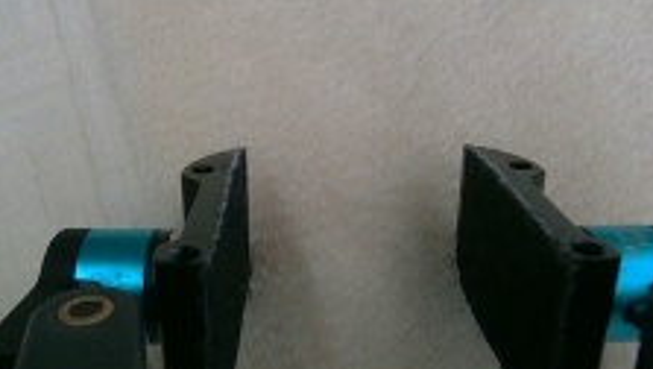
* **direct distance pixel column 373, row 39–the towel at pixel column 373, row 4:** 0.9cm.
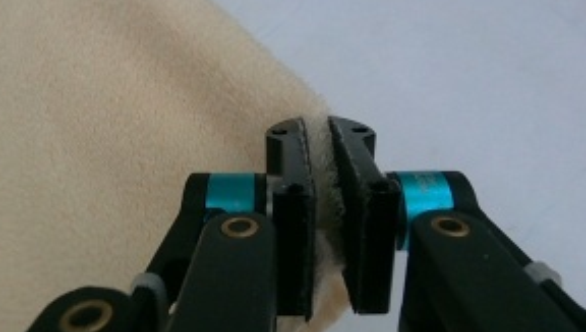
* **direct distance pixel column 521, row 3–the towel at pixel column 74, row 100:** 20.4cm.
